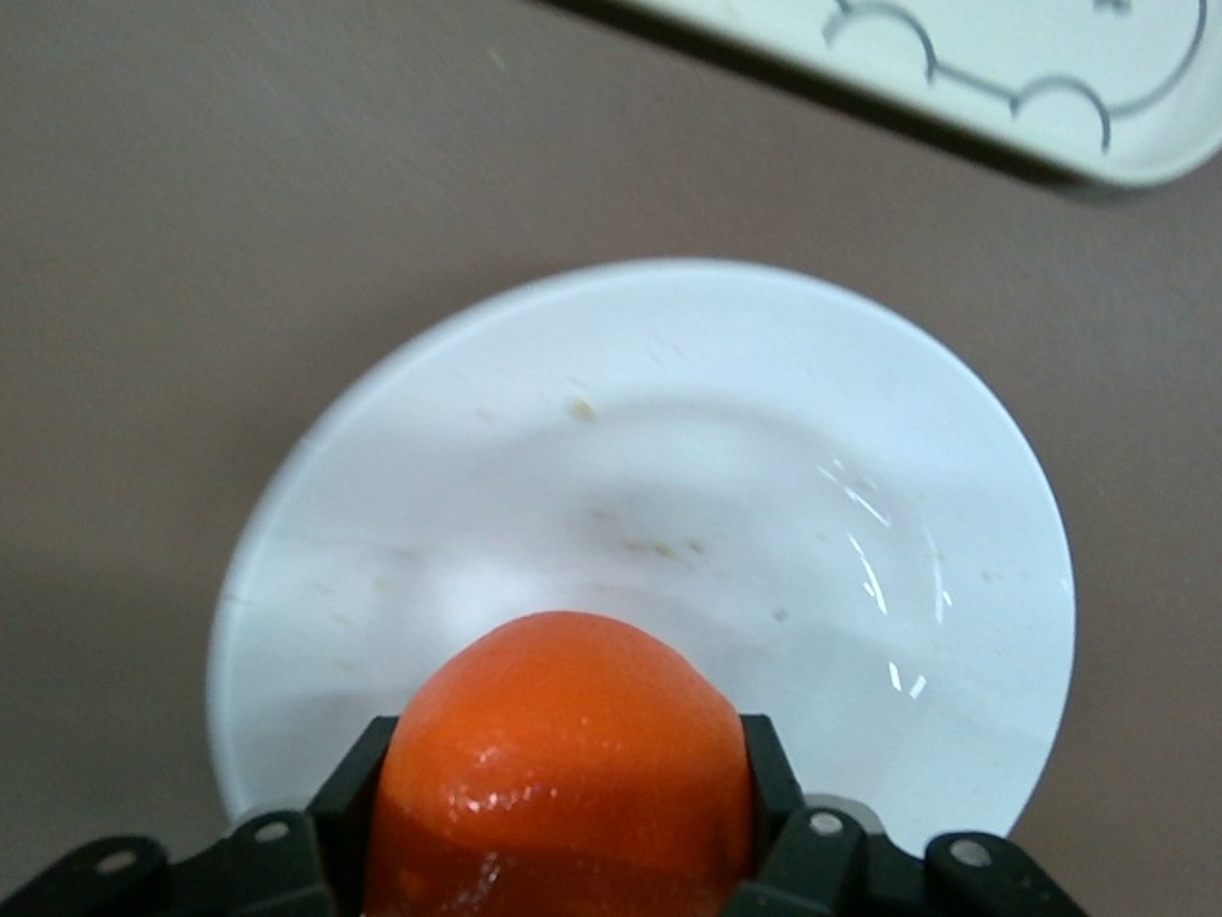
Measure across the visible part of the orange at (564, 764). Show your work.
True size ≈ 6.3 cm
Edge pixels: (384, 764), (747, 764)
Size in pixels = 747 - 384 = 363 px
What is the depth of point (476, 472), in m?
0.182
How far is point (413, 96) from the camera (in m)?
0.176
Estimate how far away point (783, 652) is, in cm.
21.1
